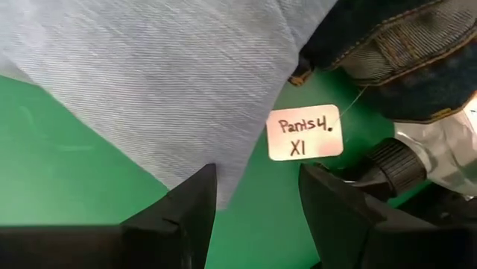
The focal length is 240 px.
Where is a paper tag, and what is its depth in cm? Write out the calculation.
Pixel: (305, 132)
Endpoints: (267, 137), (341, 129)
Size in the image = sqrt((341 - 267)**2 + (137 - 129)**2) = 74 px
Physical size ~ 5.2 cm
Depth = focal length * physical size / size in the image = 240 * 5.2 / 74 = 16.9 cm
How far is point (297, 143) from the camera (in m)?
0.165
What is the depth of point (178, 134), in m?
0.116
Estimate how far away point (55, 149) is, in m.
0.151
